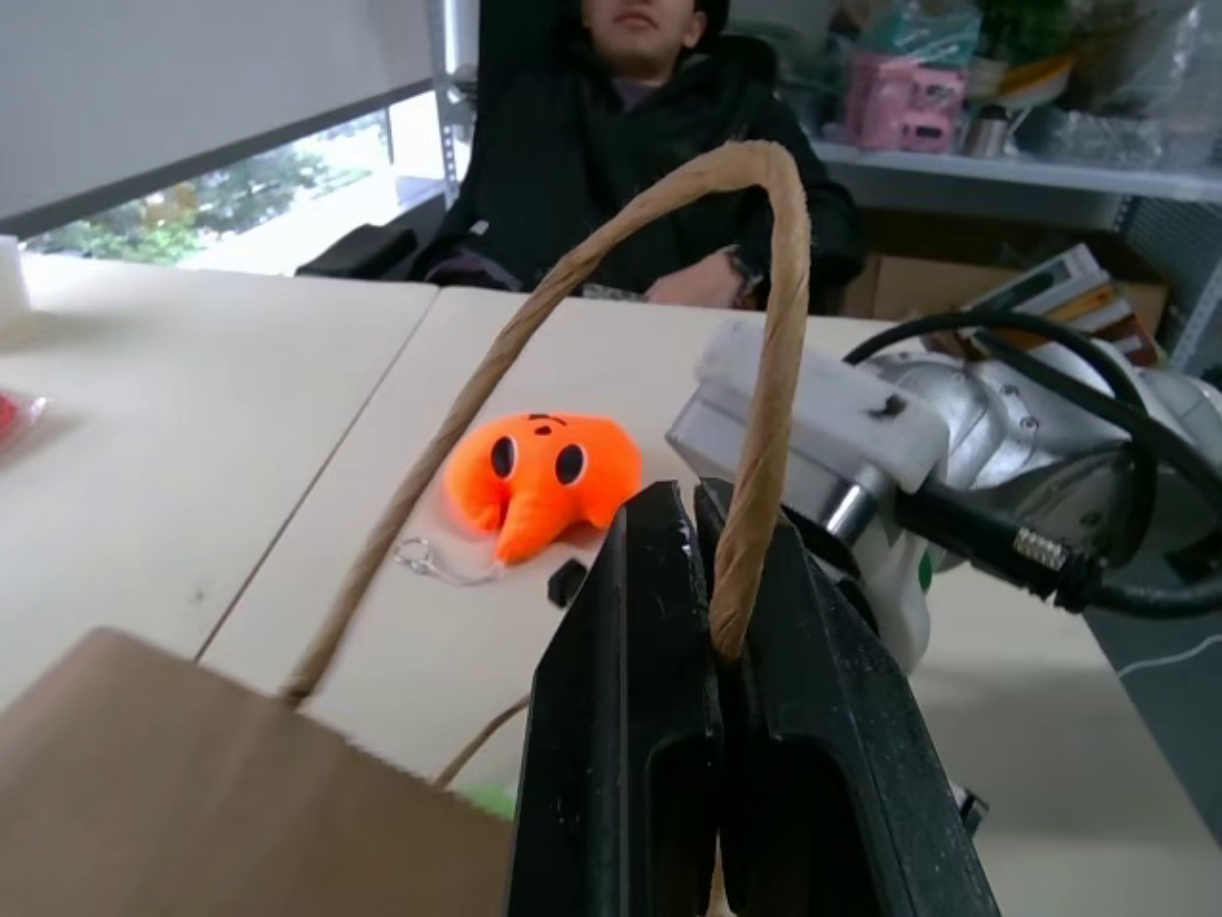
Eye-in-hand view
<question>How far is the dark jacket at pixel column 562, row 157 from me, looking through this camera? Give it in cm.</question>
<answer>95.4</answer>
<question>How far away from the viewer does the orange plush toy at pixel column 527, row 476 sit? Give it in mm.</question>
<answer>376</answer>
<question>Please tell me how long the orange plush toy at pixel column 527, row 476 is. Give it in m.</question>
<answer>0.096</answer>
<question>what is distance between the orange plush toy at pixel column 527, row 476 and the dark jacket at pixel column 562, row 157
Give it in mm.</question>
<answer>702</answer>
